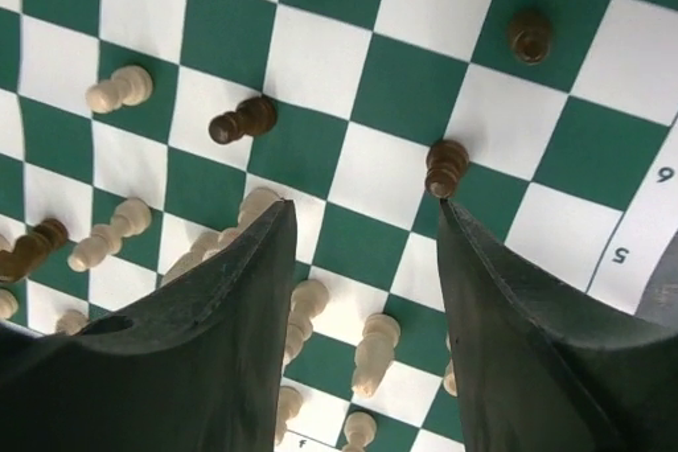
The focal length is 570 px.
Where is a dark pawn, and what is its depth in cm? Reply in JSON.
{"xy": [249, 122], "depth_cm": 22.0}
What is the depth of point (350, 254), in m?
0.250
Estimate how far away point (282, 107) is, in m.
0.229
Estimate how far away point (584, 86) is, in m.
0.201
